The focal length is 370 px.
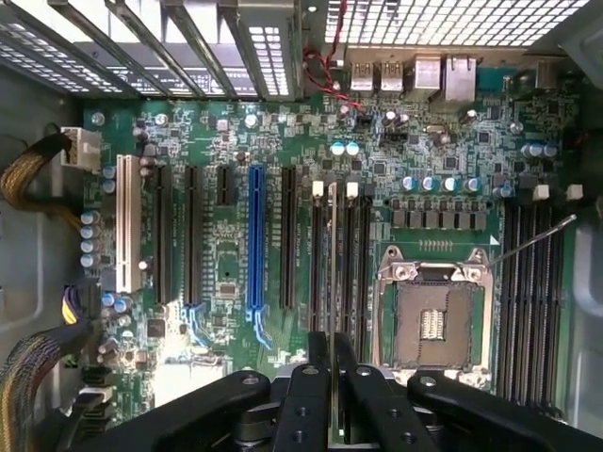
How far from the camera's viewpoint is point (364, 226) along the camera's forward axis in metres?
0.237

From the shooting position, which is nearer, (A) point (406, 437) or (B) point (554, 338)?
(A) point (406, 437)

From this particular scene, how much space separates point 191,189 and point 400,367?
0.177 m

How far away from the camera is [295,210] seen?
0.237 m

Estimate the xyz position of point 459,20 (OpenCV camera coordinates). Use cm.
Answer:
(7.4, -9.9, 17.2)

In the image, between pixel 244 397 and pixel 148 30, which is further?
pixel 148 30

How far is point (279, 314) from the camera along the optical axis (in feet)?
0.803

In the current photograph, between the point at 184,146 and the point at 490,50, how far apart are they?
18.9 centimetres

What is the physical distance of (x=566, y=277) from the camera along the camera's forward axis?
240 mm

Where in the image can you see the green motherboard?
(227,273)

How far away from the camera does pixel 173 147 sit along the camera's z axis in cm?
24.2

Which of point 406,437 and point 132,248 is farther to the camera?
point 132,248

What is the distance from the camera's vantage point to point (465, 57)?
0.679 ft

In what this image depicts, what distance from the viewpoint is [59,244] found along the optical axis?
0.754 feet

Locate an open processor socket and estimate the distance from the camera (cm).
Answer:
(433, 321), 24.2 cm

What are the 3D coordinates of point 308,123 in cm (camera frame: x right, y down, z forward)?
(0.5, -6.9, 24.0)

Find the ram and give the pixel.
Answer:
(332, 273)

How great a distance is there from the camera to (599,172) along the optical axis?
0.221 meters

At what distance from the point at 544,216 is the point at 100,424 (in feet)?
1.045

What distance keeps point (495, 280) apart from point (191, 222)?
0.657 feet
